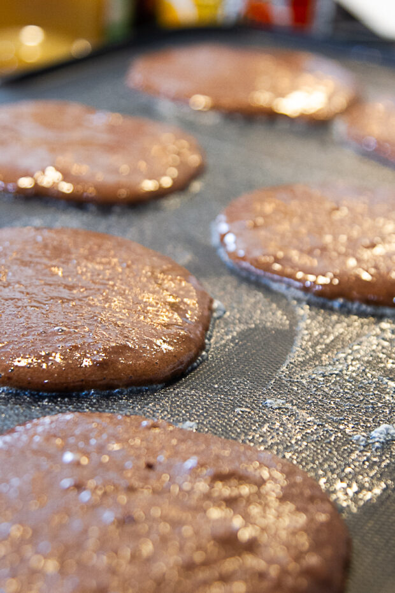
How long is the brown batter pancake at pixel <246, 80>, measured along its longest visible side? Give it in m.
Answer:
0.090 m end to end.
